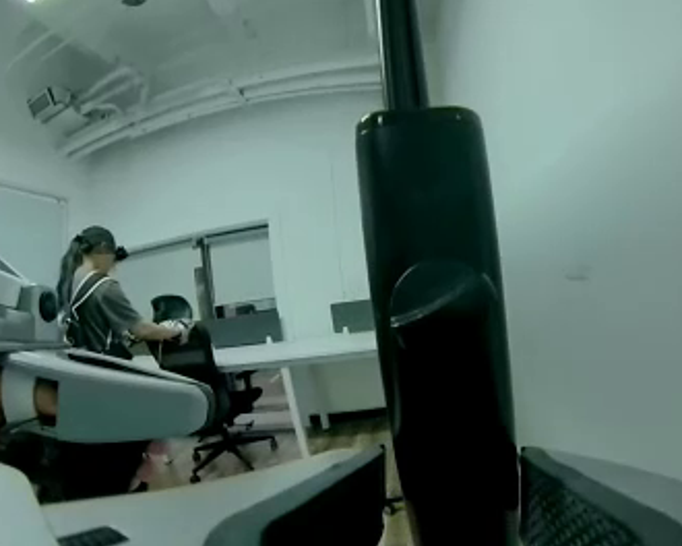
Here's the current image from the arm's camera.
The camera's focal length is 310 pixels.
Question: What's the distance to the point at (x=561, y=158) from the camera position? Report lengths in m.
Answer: 0.692m

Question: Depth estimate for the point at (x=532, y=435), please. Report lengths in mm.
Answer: 1086mm

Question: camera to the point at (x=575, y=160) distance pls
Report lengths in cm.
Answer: 61.8cm

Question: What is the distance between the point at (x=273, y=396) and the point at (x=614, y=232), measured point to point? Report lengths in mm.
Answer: 3086mm

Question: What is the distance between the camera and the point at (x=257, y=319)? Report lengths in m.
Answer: 2.724m

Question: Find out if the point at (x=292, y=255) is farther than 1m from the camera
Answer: Yes

